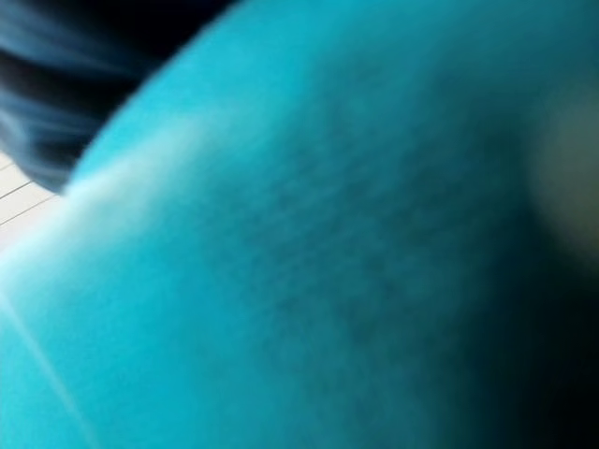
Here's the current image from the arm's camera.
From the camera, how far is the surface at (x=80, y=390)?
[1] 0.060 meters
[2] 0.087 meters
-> 1
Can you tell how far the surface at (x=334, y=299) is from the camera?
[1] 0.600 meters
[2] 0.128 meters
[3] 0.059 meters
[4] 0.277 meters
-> 3
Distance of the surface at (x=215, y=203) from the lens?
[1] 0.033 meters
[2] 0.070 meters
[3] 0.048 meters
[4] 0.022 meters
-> 2
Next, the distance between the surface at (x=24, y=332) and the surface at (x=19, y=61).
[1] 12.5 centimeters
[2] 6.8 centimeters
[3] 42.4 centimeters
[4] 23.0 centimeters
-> 2
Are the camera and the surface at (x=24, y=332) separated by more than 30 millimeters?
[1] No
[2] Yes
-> 2
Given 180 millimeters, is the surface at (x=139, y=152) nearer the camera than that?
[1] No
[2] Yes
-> 2
